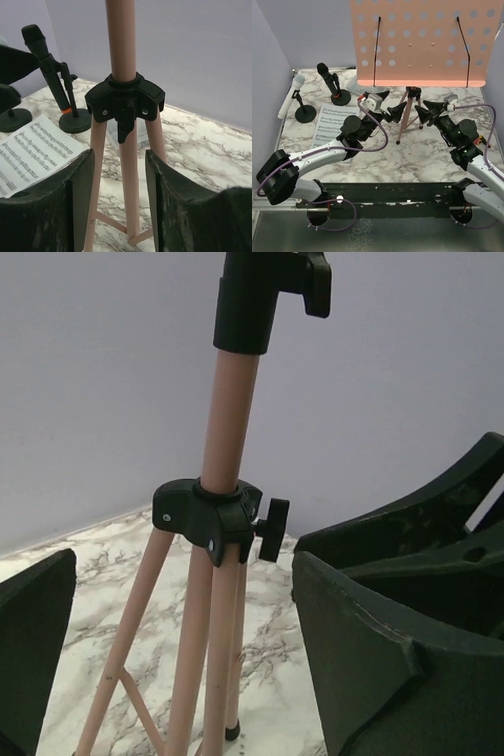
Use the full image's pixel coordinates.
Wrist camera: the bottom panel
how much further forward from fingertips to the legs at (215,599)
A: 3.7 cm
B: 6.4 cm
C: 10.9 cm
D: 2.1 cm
D: 2.1 cm
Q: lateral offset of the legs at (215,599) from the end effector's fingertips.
Right by 1.4 cm
